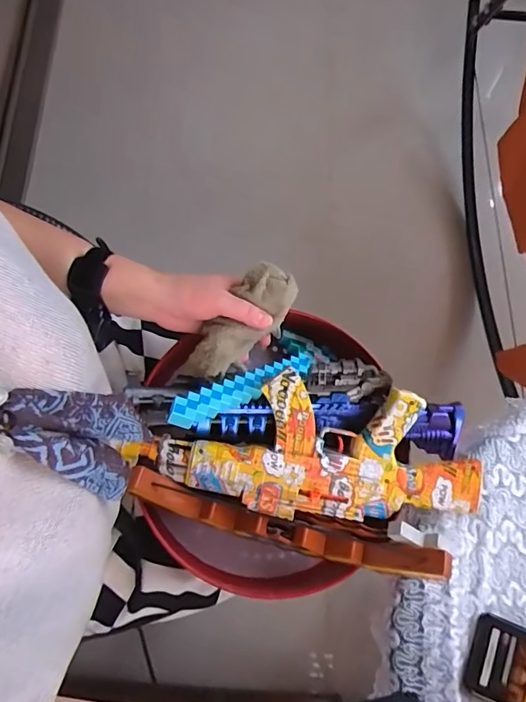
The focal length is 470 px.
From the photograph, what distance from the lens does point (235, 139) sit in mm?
2623

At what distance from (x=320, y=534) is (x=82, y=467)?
29.4 centimetres

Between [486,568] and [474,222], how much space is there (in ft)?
3.56

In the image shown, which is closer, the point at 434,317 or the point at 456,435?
the point at 456,435

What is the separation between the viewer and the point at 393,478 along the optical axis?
1.585 feet

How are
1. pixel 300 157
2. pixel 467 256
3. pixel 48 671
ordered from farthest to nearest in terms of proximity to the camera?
1. pixel 300 157
2. pixel 467 256
3. pixel 48 671

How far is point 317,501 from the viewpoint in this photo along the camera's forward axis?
486 millimetres

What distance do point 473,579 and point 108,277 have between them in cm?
49.4

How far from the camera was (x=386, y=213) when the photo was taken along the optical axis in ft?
5.42

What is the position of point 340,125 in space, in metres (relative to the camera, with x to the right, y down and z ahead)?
(0.353, -1.022, 2.136)

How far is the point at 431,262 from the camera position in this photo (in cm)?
146.2

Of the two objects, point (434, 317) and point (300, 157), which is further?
point (300, 157)

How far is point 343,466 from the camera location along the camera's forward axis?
1.575 feet

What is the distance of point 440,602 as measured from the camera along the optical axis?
1.616 feet

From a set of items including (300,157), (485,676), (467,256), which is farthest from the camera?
(300,157)

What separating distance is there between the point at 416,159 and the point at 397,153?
0.10 m

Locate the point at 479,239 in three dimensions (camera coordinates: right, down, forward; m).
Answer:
(0.604, -0.312, 1.316)

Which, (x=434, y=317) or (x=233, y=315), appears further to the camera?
(x=434, y=317)

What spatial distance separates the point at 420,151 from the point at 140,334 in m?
1.27

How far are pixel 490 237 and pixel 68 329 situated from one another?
124.3 cm

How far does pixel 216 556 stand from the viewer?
0.55 m

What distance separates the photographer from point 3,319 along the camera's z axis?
0.932 feet

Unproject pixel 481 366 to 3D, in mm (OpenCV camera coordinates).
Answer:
(595, 42, 1280)
